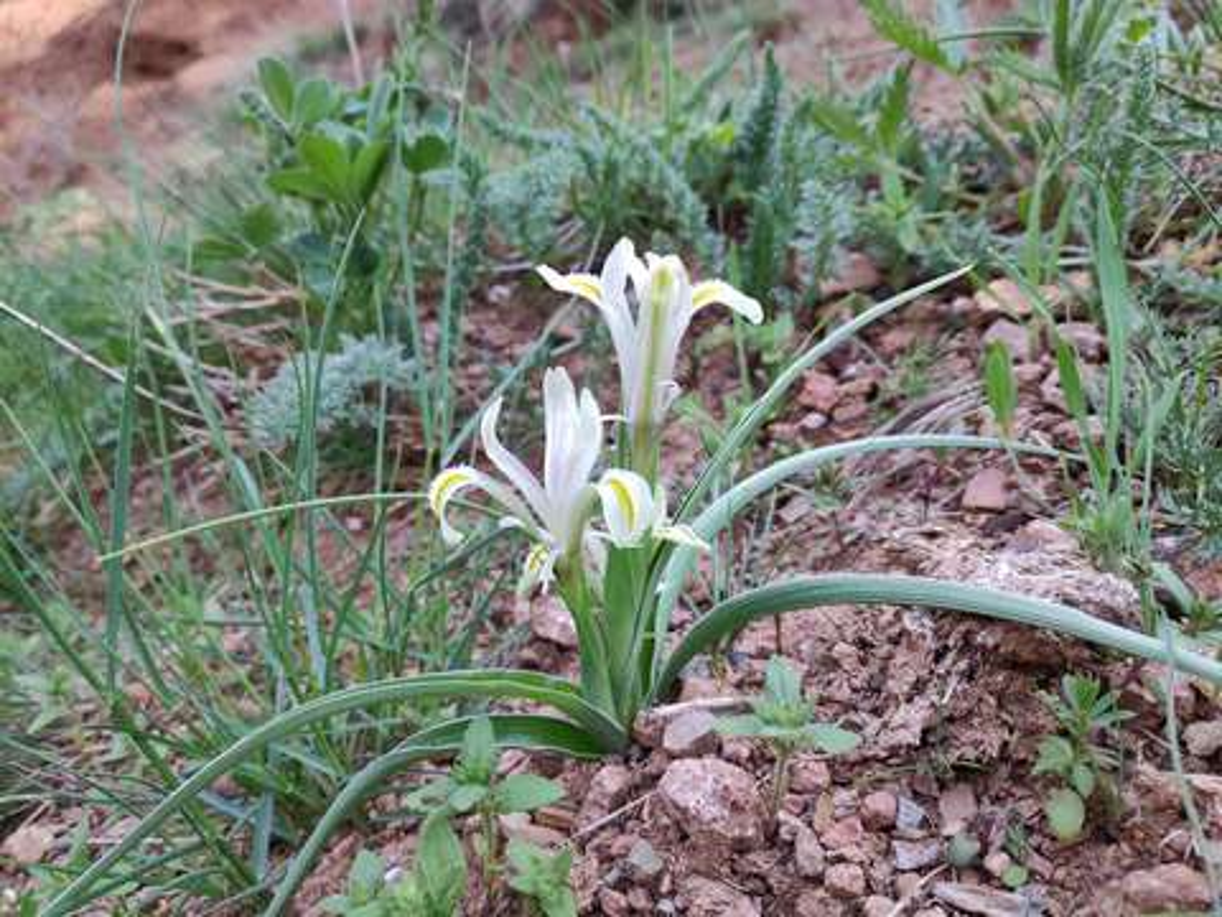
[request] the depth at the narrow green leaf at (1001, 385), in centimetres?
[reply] Close to 46.1 centimetres.
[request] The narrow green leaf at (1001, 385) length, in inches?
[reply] close to 0.9 inches
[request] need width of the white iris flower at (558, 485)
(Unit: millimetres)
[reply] Approximately 56 millimetres.
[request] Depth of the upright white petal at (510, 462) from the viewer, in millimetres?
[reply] That's 403 millimetres.
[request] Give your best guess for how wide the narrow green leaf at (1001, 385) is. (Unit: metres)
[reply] Somewhere near 0.008 metres.
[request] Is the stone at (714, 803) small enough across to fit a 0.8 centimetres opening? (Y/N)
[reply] N.
